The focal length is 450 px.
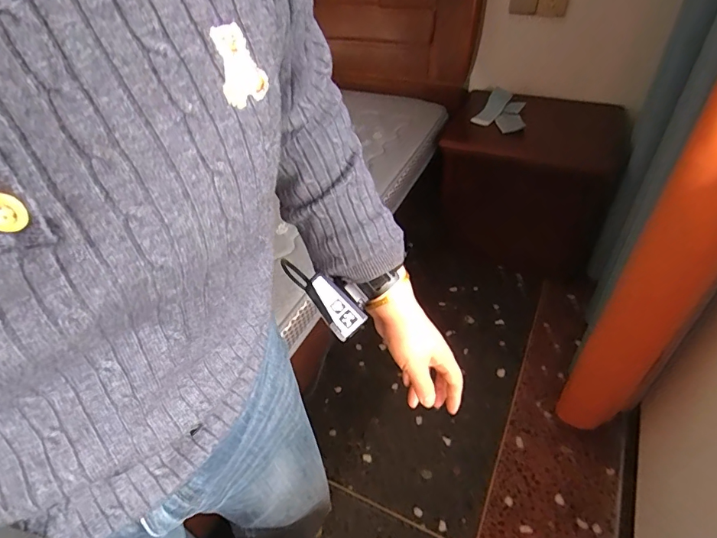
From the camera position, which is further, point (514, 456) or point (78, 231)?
point (514, 456)

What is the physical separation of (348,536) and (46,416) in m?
0.970

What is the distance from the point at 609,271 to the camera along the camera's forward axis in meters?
1.227

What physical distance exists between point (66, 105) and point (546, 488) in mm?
1179

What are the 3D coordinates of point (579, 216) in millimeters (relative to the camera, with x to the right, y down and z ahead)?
(654, -155, 1321)

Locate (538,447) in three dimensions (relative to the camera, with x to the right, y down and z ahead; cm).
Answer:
(44.6, 44.2, 110.2)

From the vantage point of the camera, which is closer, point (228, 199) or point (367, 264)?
point (228, 199)

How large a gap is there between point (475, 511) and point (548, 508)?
0.538ft

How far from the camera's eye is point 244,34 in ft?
0.612

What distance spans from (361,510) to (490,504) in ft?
0.982

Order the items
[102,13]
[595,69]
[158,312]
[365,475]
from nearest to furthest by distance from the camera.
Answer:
[102,13] → [158,312] → [365,475] → [595,69]

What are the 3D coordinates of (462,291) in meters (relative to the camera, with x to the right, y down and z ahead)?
(0.345, 0.075, 1.473)

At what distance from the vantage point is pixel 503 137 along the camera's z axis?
1.329 meters

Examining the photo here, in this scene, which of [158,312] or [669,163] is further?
[669,163]

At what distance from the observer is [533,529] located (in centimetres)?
98.6

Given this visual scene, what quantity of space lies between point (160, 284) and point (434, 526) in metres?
1.034

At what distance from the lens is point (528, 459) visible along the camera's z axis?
3.561ft

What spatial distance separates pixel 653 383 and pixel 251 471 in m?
0.989

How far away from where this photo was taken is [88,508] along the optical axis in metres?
0.273

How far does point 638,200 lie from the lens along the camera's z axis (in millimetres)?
1089

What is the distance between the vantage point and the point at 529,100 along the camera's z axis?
1.424 m

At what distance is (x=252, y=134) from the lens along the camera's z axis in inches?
7.59

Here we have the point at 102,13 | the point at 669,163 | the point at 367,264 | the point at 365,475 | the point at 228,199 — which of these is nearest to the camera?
the point at 102,13
